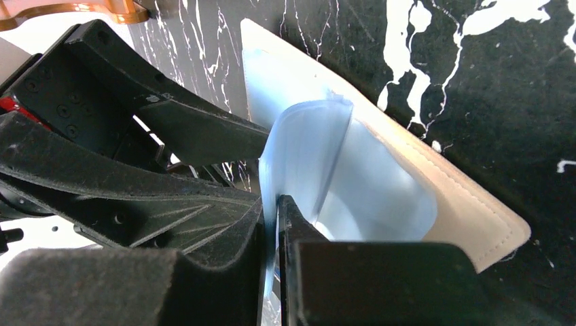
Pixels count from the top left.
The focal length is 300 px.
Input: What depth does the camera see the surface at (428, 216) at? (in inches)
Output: Roughly 4.3 inches.
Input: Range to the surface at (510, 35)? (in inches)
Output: Approximately 3.0 inches.
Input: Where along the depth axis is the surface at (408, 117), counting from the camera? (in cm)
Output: Depth: 10.9 centimeters.
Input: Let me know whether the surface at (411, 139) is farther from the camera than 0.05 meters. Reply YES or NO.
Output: YES
